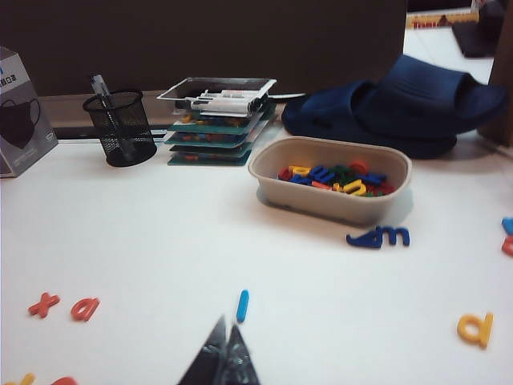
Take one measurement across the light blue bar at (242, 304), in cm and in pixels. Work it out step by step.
True size ≈ 3.2 cm
Opposite edges: (238, 323), (246, 290)
Size in the image = sqrt((246 - 238)^2 + (323 - 290)^2) = 34 px
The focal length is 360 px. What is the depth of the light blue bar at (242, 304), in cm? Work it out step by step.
Depth = focal length * true size / size in the image = 360 * 3.2 / 34 = 33.9 cm
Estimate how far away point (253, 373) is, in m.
0.282
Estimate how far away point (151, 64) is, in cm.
72.7
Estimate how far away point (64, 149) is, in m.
0.673
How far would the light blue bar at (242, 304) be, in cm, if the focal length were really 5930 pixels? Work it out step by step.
Depth = focal length * true size / size in the image = 5930 * 3.2 / 34 = 558.1 cm
